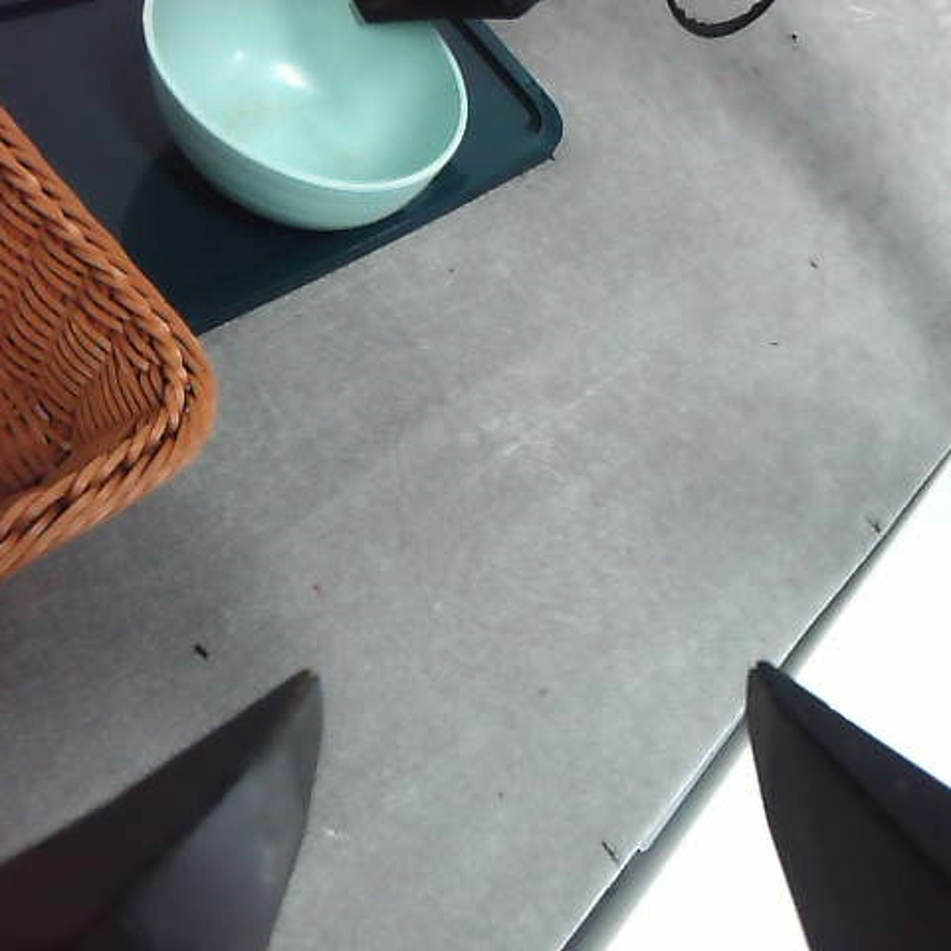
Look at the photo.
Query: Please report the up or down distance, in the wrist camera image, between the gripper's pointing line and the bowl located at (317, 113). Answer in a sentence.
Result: To line the gripper up with the bowl in its own frame, it must move 8.1 centimeters up.
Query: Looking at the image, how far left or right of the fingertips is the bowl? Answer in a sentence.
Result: The left/right gap between the gripper fingers and the bowl measures 9.8 centimeters to the left.
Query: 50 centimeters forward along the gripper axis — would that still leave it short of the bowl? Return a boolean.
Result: False
